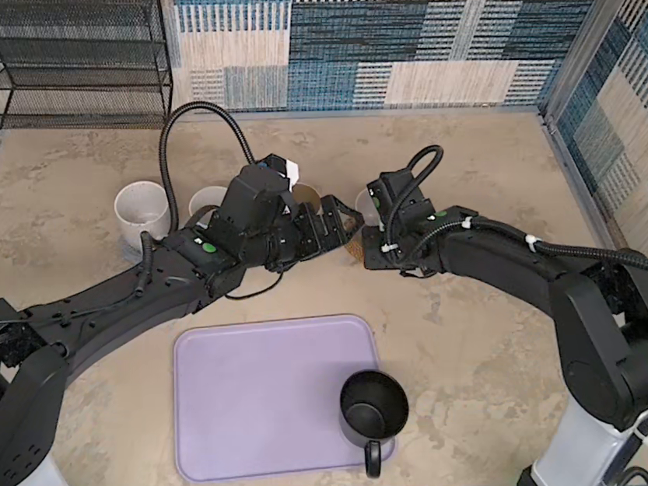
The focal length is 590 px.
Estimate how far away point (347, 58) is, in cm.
116.9
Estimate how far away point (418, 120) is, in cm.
122.3
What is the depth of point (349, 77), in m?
1.20
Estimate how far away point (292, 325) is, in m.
0.94
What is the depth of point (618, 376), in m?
0.48
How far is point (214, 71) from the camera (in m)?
1.19
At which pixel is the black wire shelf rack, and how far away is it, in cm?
(45, 40), 111.5 cm
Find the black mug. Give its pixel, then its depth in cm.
(374, 405), 83.8 cm
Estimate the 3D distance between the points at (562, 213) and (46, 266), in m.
0.92
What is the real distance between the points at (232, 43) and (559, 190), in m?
0.68
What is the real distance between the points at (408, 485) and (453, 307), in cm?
28.9
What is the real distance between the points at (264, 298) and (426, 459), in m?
0.34
